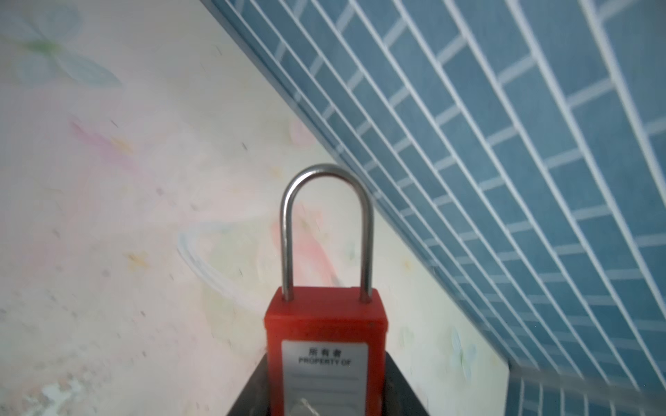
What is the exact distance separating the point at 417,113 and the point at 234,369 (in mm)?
428

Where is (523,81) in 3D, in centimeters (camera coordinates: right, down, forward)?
(23.1, -15.8, 27.0)

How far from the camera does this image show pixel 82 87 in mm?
283

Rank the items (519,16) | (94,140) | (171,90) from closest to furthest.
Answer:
(519,16) < (94,140) < (171,90)

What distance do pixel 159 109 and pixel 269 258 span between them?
24.7cm

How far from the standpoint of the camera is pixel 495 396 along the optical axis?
58.5cm

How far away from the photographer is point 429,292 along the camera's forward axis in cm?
53.3

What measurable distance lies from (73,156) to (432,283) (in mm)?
638

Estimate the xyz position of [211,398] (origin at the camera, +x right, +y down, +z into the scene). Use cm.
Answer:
(-13.7, 19.5, 28.6)

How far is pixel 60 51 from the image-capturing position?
0.916 ft

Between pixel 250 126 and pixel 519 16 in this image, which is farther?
pixel 250 126

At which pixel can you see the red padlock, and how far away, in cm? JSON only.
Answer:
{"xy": [326, 335], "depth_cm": 7.7}

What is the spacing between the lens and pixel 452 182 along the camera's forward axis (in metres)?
0.403

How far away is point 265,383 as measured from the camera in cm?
7.8

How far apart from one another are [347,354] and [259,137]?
0.380 meters

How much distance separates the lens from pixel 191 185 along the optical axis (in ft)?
1.057

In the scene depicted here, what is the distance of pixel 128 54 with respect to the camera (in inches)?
12.44

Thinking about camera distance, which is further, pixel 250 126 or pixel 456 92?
pixel 250 126
